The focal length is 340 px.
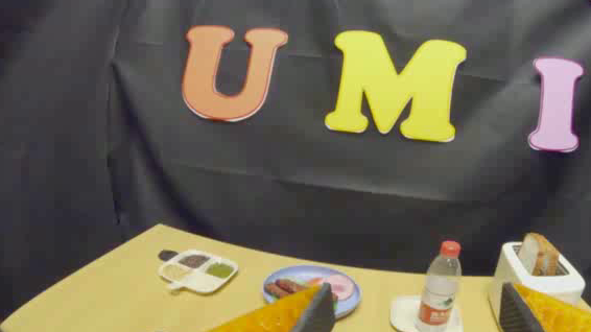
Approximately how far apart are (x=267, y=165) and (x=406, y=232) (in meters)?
0.428

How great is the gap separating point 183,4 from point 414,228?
3.439 ft

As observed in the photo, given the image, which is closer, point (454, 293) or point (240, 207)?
point (454, 293)

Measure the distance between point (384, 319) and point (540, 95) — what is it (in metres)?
0.767

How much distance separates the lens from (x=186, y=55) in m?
0.945

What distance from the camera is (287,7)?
2.798 feet

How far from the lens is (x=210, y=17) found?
91.2cm

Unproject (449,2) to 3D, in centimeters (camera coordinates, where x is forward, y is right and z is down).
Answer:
(74.1, 38.3, -51.5)

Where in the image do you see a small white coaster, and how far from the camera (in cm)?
[406, 324], 54.9 cm

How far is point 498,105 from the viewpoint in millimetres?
750

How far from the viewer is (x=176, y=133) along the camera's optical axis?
3.226 ft

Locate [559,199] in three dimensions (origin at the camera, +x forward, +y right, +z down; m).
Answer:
(0.727, 0.720, 0.129)

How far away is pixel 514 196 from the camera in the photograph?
0.765m

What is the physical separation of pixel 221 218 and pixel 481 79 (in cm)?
86.4

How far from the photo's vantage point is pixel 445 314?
1.613 feet

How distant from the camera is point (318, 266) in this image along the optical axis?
74.7 centimetres

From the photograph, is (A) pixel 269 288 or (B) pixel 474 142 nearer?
(A) pixel 269 288

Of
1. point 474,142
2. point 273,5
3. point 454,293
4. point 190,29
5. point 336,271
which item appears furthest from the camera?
point 190,29
